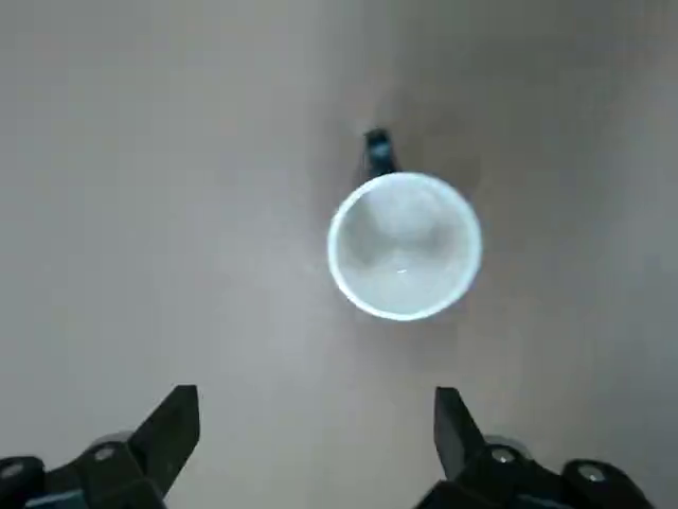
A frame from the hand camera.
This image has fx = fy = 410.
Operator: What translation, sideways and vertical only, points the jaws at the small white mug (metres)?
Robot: Right by 0.06 m and up by 0.05 m.
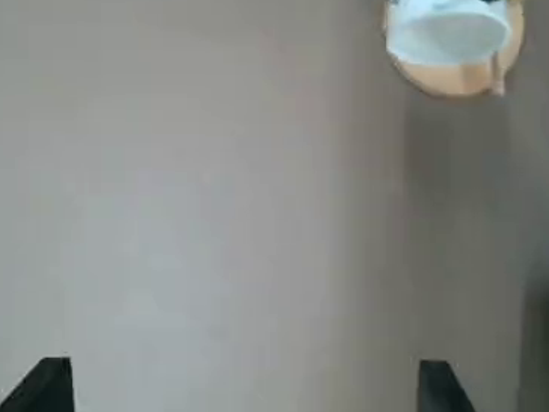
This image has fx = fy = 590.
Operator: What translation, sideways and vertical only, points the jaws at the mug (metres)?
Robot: Right by 0.13 m and up by 0.14 m.
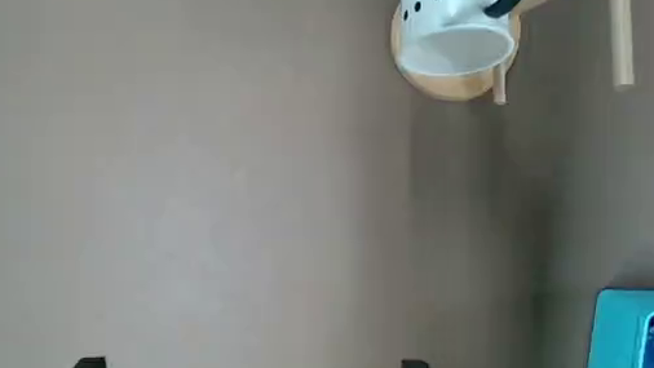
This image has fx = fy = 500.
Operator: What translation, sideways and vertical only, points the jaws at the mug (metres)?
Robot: Right by 0.14 m and up by 0.16 m.
